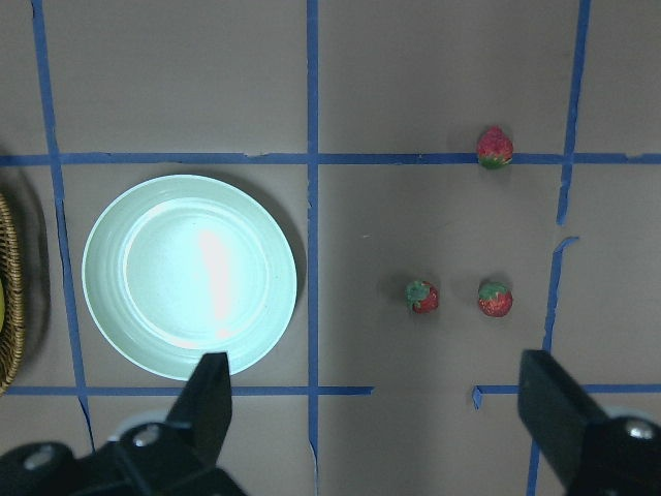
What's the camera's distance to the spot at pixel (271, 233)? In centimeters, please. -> Approximately 45.1 cm
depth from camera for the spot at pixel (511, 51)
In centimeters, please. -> Approximately 43.1 cm
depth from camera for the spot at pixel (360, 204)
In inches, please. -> Approximately 18.1 in
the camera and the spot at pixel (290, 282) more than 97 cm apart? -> No
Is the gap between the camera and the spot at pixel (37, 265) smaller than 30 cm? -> No
